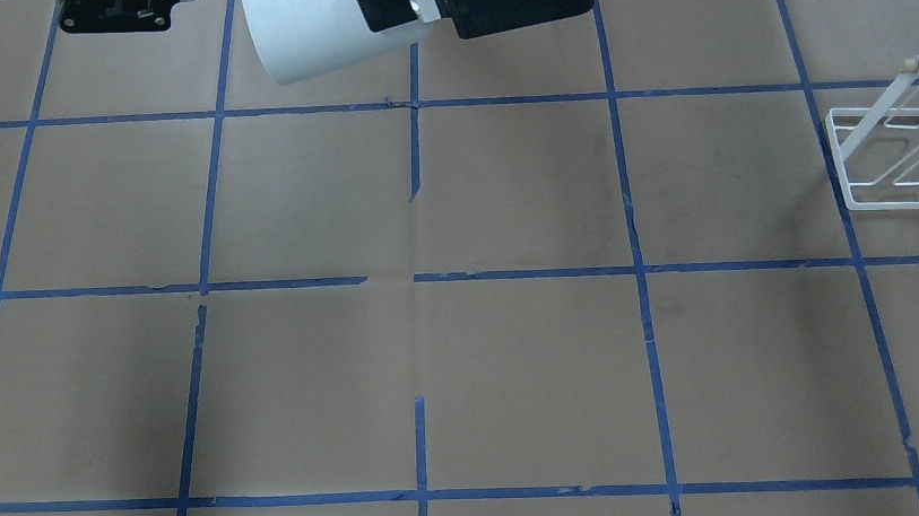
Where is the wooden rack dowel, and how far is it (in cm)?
(909, 64), 76.0 cm
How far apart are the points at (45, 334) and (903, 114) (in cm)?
101.6
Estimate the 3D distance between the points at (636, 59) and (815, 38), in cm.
22.5
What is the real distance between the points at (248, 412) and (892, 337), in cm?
68.1
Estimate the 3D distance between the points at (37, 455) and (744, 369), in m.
0.742
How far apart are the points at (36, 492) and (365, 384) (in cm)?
35.2
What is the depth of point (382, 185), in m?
0.939
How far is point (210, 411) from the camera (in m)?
0.832
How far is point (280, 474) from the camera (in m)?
0.800
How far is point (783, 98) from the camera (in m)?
0.953
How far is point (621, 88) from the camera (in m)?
0.978
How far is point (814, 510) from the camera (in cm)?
76.4
